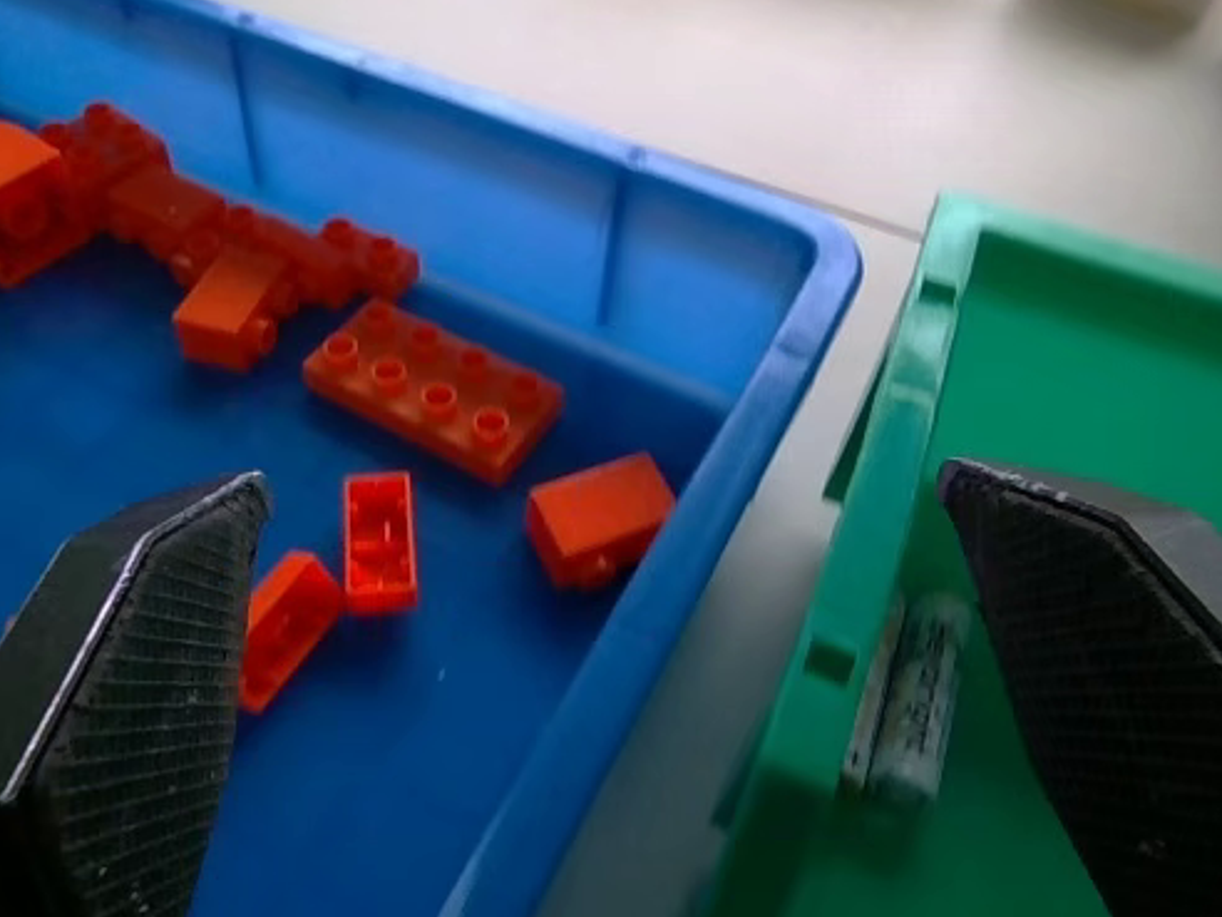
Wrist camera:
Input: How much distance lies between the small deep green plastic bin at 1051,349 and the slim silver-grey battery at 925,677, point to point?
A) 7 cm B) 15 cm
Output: A
